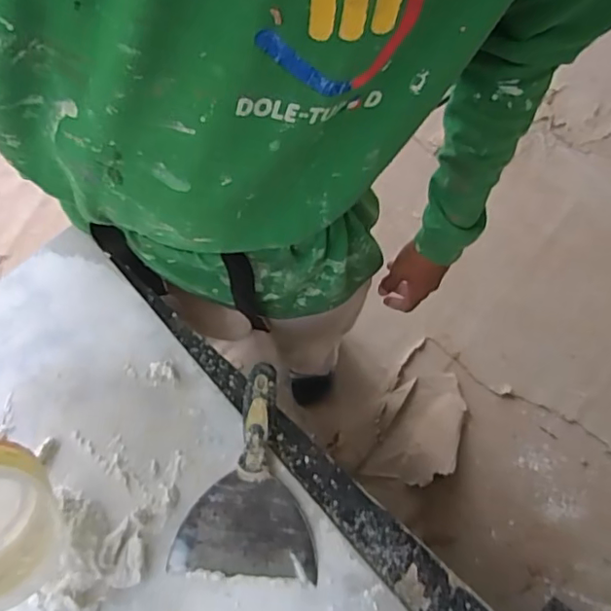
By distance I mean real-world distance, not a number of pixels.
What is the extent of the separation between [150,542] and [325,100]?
45.8 cm

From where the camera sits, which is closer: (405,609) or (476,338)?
(405,609)

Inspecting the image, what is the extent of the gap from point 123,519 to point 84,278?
0.258 m

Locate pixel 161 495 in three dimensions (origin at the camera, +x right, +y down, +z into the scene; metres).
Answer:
(-0.145, 0.191, 0.553)

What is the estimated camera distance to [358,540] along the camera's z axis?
0.559 meters

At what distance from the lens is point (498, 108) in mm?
468

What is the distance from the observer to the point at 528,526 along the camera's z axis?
128.1 centimetres

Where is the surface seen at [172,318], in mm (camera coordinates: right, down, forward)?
(-146, 14, 607)

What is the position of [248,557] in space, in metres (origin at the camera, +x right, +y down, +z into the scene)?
(-0.056, 0.247, 0.542)

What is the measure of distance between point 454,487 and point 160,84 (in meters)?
1.280

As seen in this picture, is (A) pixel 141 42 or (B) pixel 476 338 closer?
(A) pixel 141 42

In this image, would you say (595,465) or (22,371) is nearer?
(22,371)

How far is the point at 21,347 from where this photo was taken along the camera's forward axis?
1.931 ft

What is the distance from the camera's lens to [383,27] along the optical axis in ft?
0.821

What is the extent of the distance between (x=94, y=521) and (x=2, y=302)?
0.841ft

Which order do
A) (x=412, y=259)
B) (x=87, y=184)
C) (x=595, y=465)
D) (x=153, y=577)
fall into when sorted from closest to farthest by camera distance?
(x=87, y=184) < (x=153, y=577) < (x=412, y=259) < (x=595, y=465)

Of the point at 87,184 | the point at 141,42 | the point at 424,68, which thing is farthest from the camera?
the point at 87,184

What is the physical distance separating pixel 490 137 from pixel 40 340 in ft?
1.633

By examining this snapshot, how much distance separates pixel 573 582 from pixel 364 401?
2.037 ft

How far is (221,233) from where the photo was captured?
40.4 centimetres

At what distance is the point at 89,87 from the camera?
291 mm

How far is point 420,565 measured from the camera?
55.4cm

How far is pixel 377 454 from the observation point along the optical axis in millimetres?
1324
